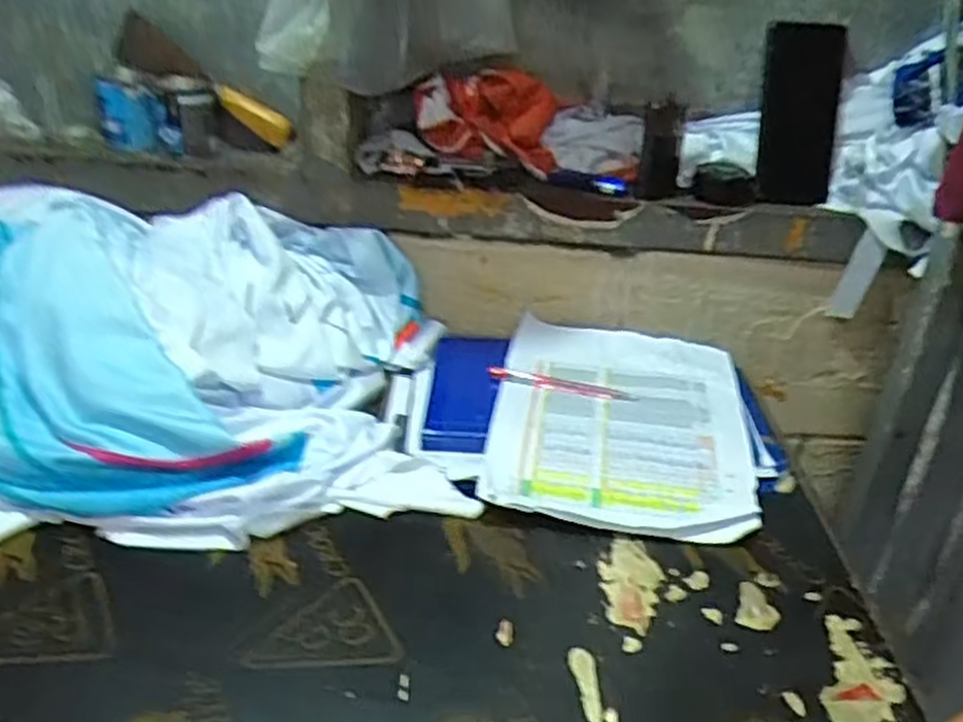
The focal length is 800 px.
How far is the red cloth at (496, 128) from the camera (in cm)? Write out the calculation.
Edge pixels: (413, 93), (549, 127)
Real size ≈ 13.6 cm
Size in the image = √((549 - 413)² + (127 - 93)²) = 140 px
Depth = focal length · real size / size in the image = 800 · 13.6 / 140 = 77.7 cm
